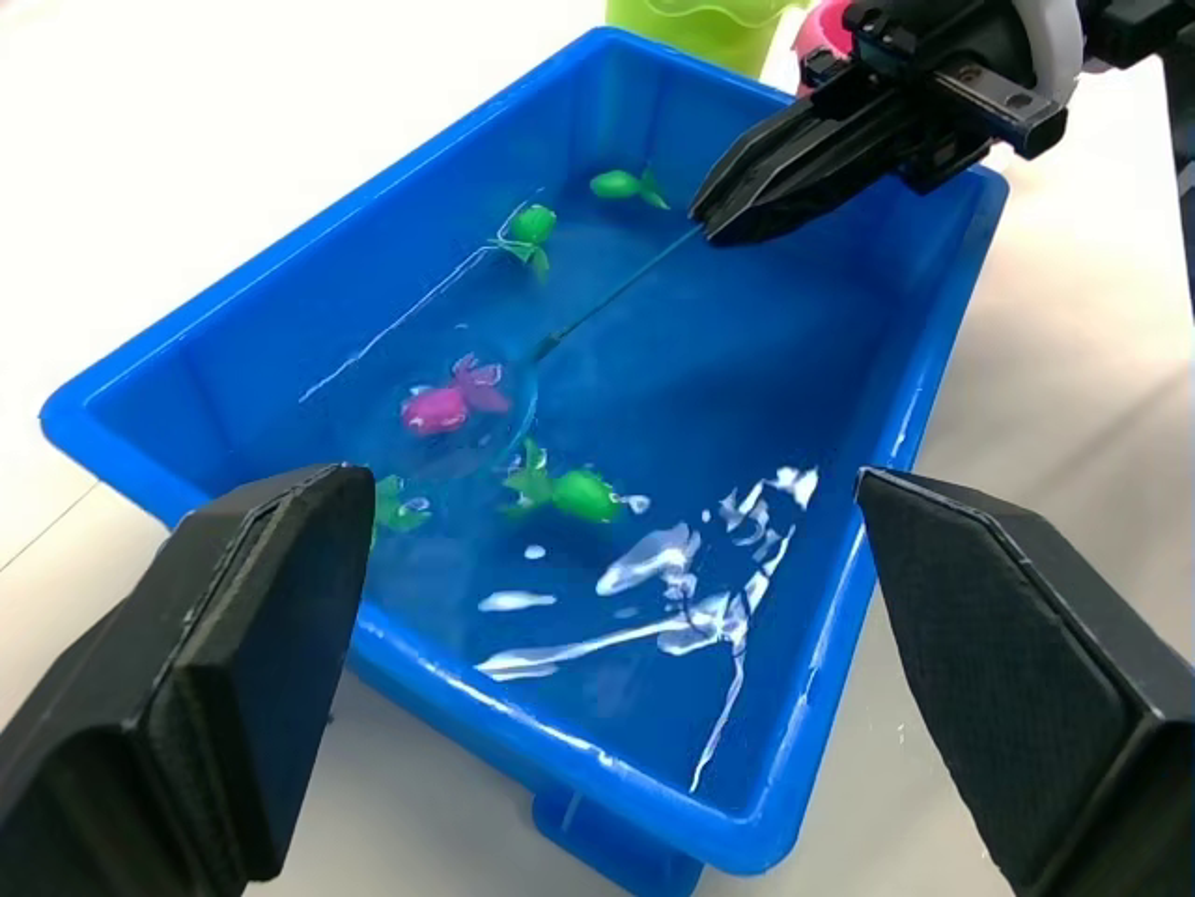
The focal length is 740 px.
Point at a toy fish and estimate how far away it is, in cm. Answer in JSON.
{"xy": [579, 494], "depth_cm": 23.0}
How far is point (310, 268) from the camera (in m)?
0.223
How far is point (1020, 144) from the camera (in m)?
0.186
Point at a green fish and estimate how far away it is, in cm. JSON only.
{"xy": [533, 225], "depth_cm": 30.8}
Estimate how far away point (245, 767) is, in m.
0.062
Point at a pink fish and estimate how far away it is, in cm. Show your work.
Position in the image: (441, 410)
Edge pixels: (401, 414), (501, 377)
Size in pixels = sqrt((501 - 401)^2 + (414 - 377)^2) = 107 px
Actual size: about 3.8 cm
Distance from the camera = focal length * actual size / size in pixels = 740 * 3.8 / 107 = 26.3 cm
